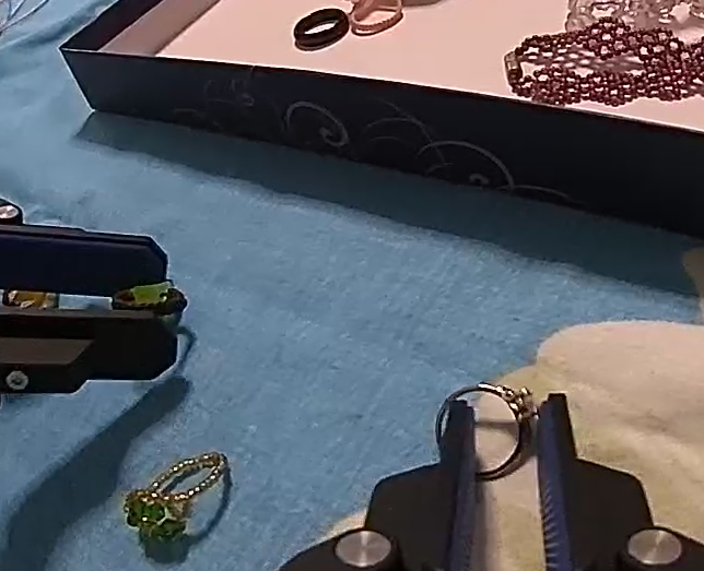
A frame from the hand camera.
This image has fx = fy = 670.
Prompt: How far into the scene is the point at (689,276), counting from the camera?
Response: ~13.7 centimeters

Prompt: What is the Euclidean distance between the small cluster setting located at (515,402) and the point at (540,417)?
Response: ~1.9 centimeters

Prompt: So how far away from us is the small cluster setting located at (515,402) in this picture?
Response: ~13.3 centimeters

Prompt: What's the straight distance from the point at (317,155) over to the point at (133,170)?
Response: ~7.4 centimeters

